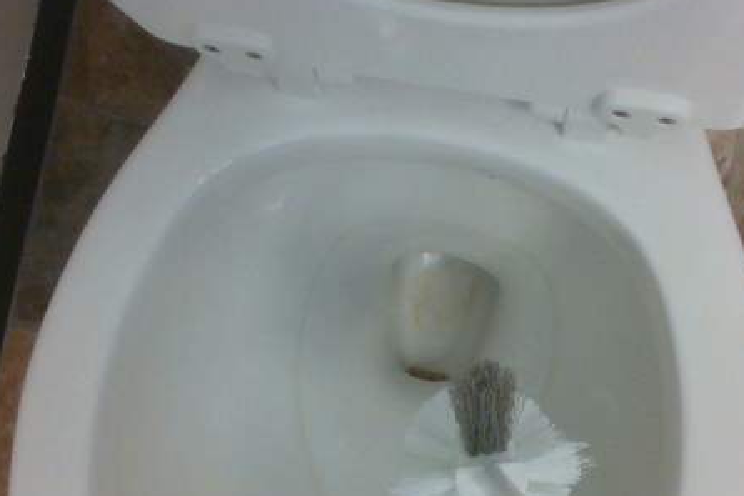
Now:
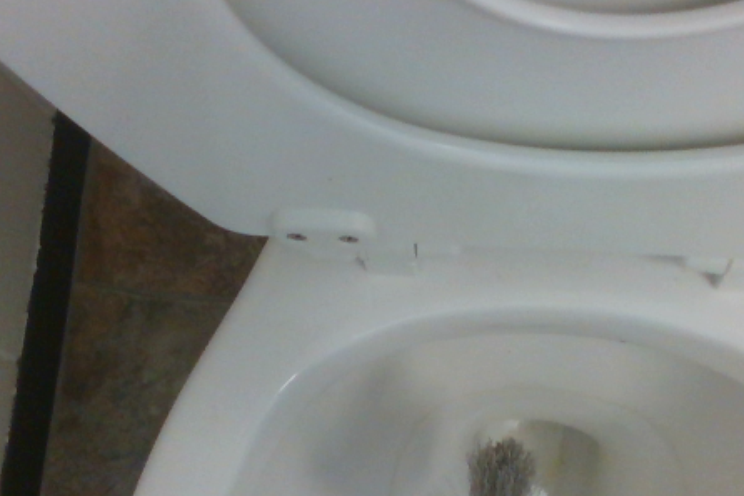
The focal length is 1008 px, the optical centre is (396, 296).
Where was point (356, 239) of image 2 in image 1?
[260, 57]
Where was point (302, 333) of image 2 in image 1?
[221, 136]
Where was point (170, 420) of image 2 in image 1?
[107, 195]
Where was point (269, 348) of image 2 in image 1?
[192, 145]
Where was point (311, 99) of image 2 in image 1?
out of view
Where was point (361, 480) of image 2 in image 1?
[276, 279]
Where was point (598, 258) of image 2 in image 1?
[468, 100]
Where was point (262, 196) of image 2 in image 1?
[184, 9]
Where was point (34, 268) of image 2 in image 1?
[23, 75]
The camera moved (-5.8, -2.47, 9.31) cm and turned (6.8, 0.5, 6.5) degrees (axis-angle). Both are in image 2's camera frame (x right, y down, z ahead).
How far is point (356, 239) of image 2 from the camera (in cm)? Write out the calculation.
Match in image 1: (260, 57)
Lens distortion: small
Corrected for the turn = (260, 57) rotated by (-6.8, -0.5, -6.5) degrees = (235, 197)
Parallax in x = 235 − 356 = -121 px
Pixels from centre = 235 − 396 = -161 px
Depth = (focal length × move right − pixels from centre × move ahead) ÷ parallax = (1008 × (-5.8) − (-161) × 9.31) ÷ (-121) = (-5846.4 − (-1498.91)) ÷ (-121) = -4347.49 ÷ (-121) = 35.9 cm
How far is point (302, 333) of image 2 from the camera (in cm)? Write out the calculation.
Match in image 1: (221, 136)
Lens distortion: small
Corrected for the turn = (221, 136) rotated by (-6.8, -0.5, -6.5) degrees = (204, 278)
Parallax in x = 204 − 302 = -98 px
Pixels from centre = 204 − 396 = -192 px
Depth = (focal length × move right − pixels from centre × move ahead) ÷ parallax = (1008 × (-5.8) − (-192) × 9.31) ÷ (-98) = (-5846.4 − (-1787.52)) ÷ (-98) = -4058.88 ÷ (-98) = 41.4 cm
